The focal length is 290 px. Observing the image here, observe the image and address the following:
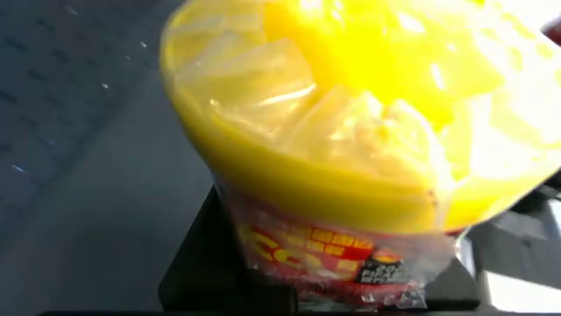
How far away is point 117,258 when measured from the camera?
0.227 m

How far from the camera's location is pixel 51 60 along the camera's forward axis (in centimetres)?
22.3

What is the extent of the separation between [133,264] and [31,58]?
0.559 ft

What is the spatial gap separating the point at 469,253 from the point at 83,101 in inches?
21.30

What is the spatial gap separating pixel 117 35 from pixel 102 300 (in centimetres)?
24.5

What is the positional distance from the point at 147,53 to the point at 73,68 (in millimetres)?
116

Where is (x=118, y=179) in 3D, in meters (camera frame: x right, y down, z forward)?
(-0.149, 0.014, 0.266)

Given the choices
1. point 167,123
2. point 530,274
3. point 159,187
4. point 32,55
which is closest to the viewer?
point 32,55

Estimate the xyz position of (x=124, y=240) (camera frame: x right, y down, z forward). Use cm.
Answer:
(-12.8, 6.2, 23.6)

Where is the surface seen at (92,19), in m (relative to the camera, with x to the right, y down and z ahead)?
(-0.166, -0.129, 0.252)

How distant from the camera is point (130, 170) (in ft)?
0.896

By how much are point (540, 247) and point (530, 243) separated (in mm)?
17

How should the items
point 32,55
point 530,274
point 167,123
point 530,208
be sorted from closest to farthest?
point 32,55, point 167,123, point 530,274, point 530,208

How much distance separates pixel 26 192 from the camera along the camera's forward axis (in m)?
0.231

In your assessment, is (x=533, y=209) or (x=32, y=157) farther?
(x=533, y=209)

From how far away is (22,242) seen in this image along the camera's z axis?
0.223 metres

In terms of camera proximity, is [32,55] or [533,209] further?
[533,209]

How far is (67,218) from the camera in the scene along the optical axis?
0.780ft

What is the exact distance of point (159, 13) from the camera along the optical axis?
352 millimetres

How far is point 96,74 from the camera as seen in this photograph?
0.274m

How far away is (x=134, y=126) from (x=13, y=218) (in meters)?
0.126

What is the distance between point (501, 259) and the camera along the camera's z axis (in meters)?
0.442

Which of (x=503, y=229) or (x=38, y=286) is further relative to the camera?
(x=503, y=229)
